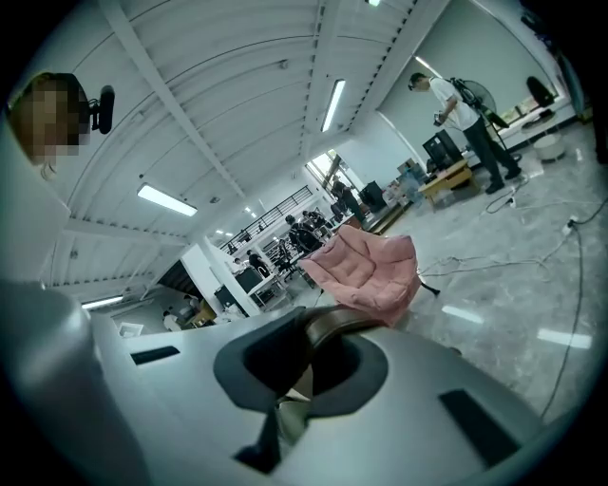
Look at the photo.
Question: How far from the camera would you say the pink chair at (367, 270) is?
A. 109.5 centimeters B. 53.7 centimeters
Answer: A.

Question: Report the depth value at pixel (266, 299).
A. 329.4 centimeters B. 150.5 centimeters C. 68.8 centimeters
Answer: A.

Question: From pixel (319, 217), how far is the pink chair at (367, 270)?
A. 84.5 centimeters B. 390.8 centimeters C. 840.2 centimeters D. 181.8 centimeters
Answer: B.

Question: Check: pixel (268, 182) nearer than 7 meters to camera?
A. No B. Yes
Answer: B.

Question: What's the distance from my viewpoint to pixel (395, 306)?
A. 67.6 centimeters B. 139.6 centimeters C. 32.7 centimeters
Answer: A.

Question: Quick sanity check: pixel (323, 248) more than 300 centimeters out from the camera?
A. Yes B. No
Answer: B.

